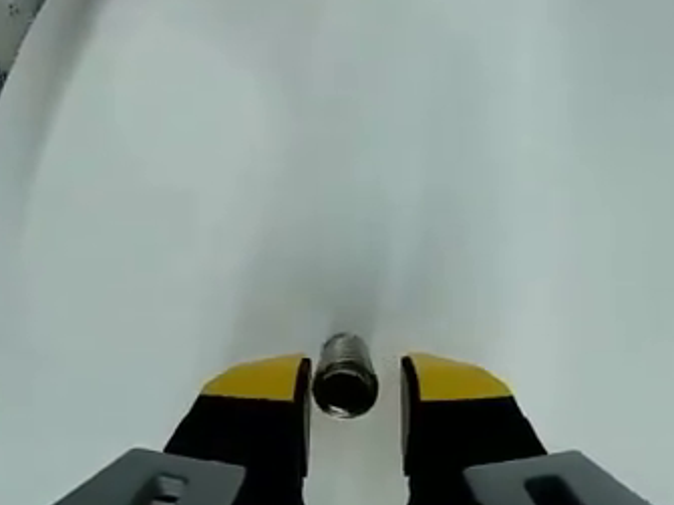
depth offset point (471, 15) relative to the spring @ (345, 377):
57mm
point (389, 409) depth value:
150mm
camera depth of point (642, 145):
157mm
